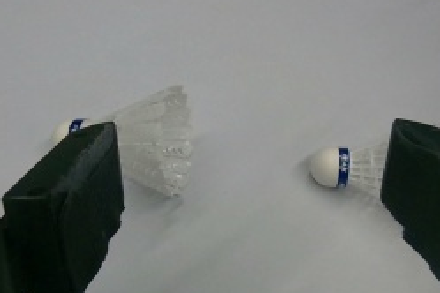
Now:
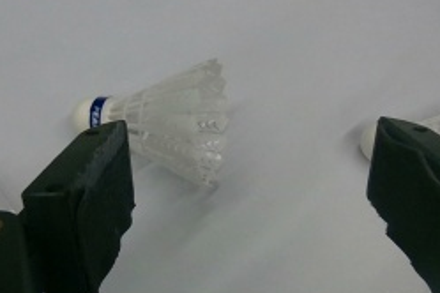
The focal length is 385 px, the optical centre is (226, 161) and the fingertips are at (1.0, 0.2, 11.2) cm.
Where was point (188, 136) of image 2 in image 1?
[157, 155]
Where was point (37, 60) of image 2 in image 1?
[23, 92]
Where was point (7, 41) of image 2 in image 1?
out of view
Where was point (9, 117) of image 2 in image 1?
out of view
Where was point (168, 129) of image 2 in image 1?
[139, 148]
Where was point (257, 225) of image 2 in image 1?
[219, 237]
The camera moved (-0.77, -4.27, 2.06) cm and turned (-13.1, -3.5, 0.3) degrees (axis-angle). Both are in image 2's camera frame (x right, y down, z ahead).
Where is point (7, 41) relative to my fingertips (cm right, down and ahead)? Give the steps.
In image 1: out of view, so can't triangulate
Depth by eye ≈ 23.2 cm
Right of the camera = (x - centre x) · depth / focal length = (7 - 226) · 23.2 / 385 = -13.2 cm
Down from the camera = (y - centre y) · depth / focal length = (41 - 161) · 23.2 / 385 = -7.2 cm
From the fingertips = (right, down, depth) - fingertips = (-13.2, -7.2, 23.2) - (1.0, 0.2, 11.2) = (-14.2, -7.4, 12.0) cm
Between the fingers? no
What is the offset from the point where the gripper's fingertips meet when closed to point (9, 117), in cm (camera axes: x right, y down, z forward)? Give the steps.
In image 1: out of view, so can't triangulate
Depth by eye ≈ 21.4 cm
Right of the camera = (x - centre x) · depth / focal length = (9 - 226) · 21.4 / 385 = -12.1 cm
Down from the camera = (y - centre y) · depth / focal length = (117 - 161) · 21.4 / 385 = -2.4 cm
From the fingertips = (right, down, depth) - fingertips = (-12.1, -2.4, 21.4) - (1.0, 0.2, 11.2) = (-13.1, -2.6, 10.2) cm
Between the fingers? no
